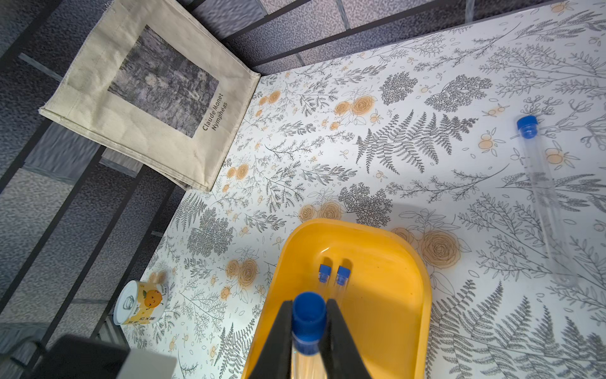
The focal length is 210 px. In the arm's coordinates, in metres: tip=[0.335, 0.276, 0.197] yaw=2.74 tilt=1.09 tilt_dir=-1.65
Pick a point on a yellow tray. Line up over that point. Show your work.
Yellow tray: at (386, 307)
Going straight down, the gripper lands at: (394, 320)
Error right in the image ~ -0.006 m
Error up in the image ~ 0.012 m
Image right, in the arm's axes = (cos(yaw), sin(yaw)) = (cos(2.74), sin(2.74)) = (-0.920, 0.391)
Image up, in the arm's axes = (-sin(yaw), cos(yaw)) = (-0.391, -0.920)
Move = error right * image right + error up * image up = -0.006 * (-0.920, 0.391) + 0.012 * (-0.391, -0.920) = (0.001, -0.013) m
Goal = tip + move = (0.335, 0.276) + (0.001, -0.013) = (0.336, 0.263) m
Distance to move = sqrt(0.001**2 + (-0.013)**2) = 0.013 m
Already lined up (within 0.02 m)? 0.013 < 0.02, so yes
